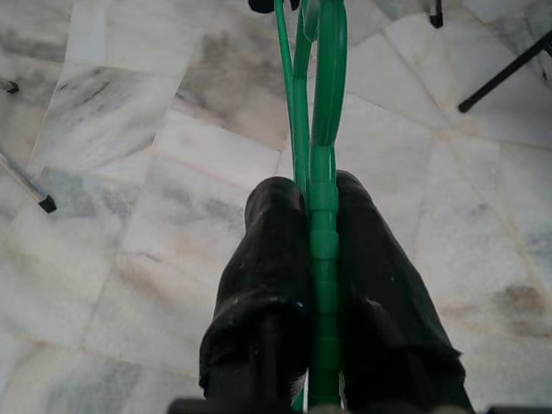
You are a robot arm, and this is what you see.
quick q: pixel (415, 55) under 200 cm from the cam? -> yes
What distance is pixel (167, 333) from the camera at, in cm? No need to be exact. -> about 68 cm
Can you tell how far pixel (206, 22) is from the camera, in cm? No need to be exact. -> about 97 cm
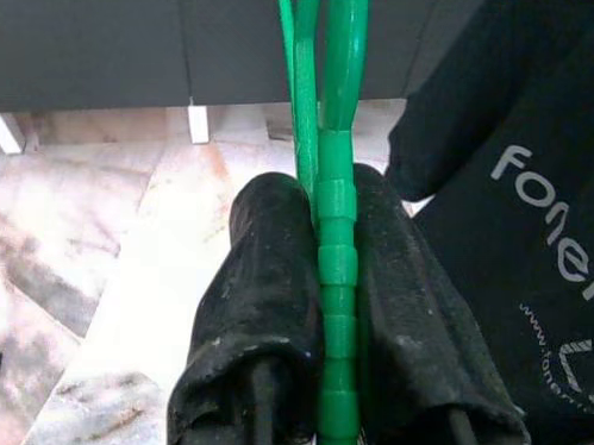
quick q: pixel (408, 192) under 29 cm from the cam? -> no
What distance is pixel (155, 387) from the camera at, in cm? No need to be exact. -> about 81 cm
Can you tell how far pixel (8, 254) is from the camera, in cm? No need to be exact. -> about 91 cm
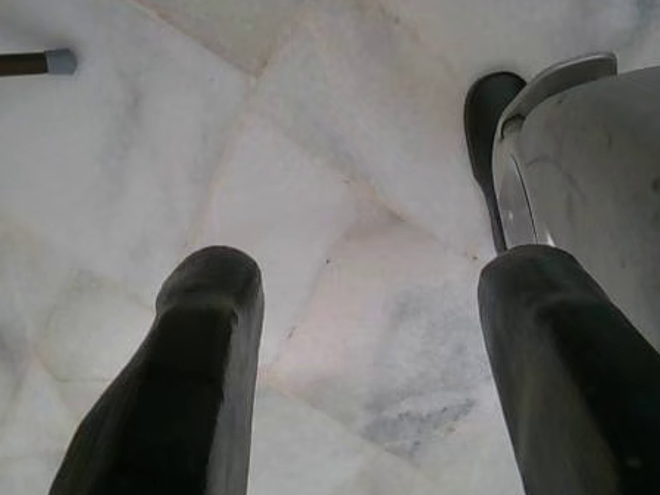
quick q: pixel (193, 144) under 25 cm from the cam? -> no
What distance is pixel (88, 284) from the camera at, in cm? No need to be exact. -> about 66 cm
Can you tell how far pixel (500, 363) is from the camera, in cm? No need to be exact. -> about 9 cm
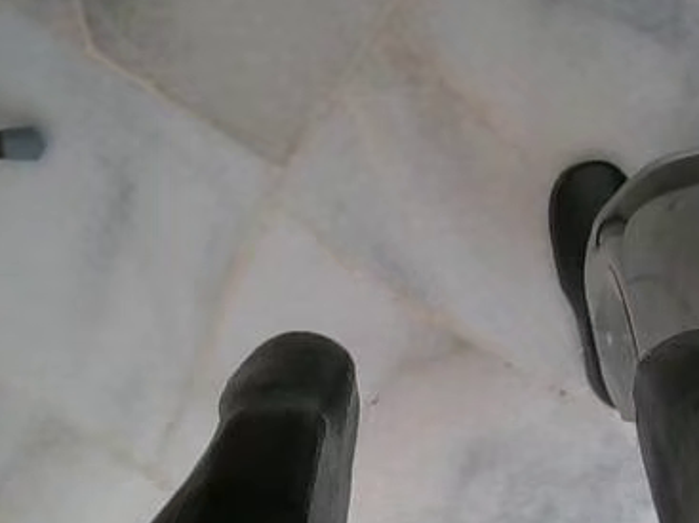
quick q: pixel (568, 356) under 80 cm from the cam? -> yes
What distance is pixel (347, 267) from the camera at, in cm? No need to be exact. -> about 60 cm
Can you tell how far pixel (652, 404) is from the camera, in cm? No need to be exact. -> about 9 cm
